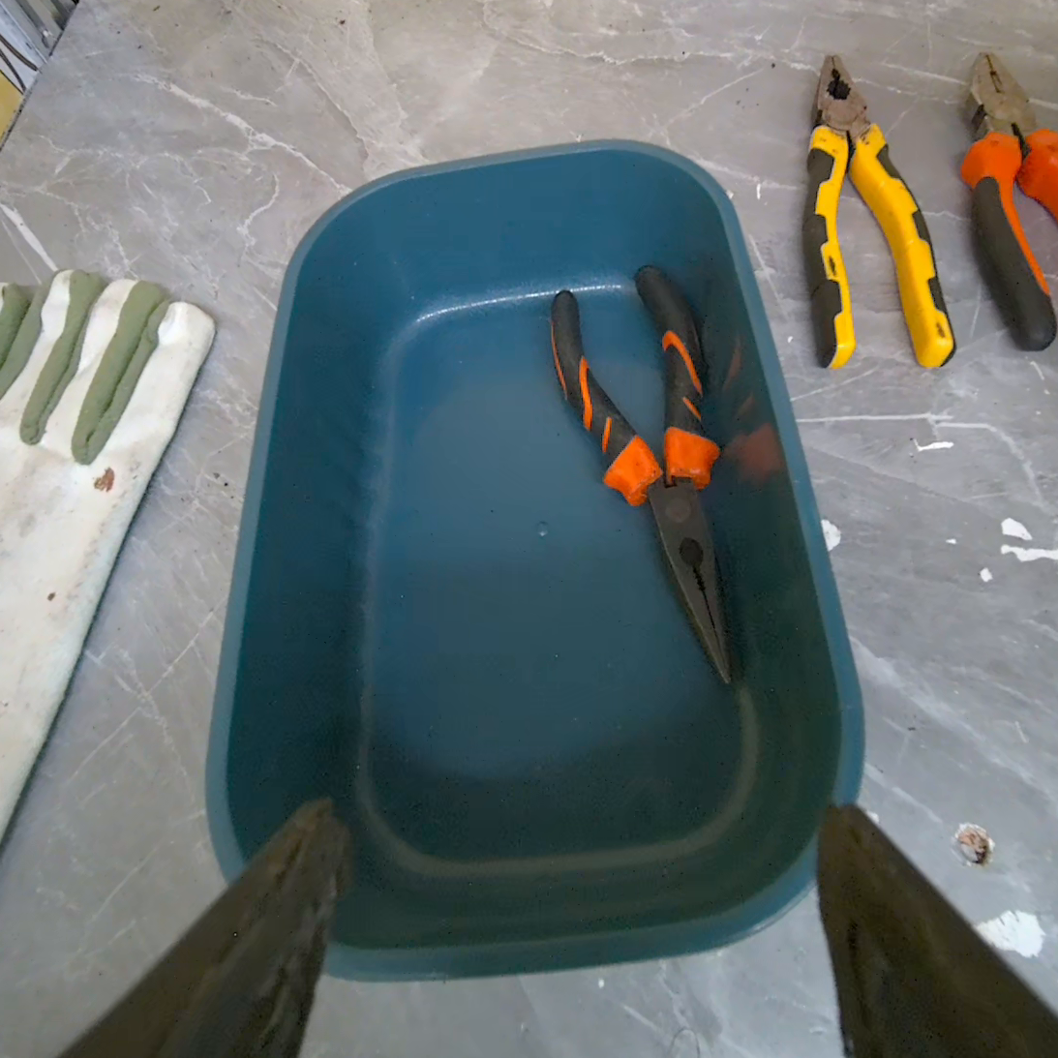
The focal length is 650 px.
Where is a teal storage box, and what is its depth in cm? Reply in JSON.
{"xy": [275, 514], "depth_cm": 20.1}
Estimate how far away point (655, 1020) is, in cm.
18.6
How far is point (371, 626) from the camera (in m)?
0.24
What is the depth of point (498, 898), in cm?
19.5
